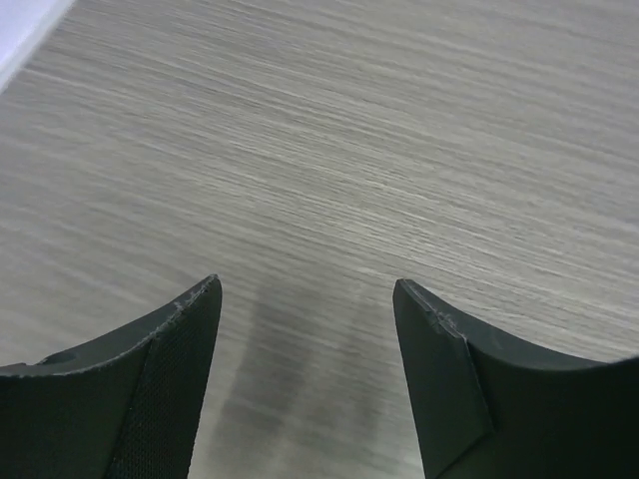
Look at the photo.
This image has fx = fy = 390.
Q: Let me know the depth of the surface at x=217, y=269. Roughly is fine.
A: About 188 millimetres.
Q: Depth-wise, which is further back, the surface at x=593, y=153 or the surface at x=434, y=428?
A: the surface at x=593, y=153
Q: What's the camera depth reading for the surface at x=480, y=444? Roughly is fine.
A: Close to 75 millimetres.
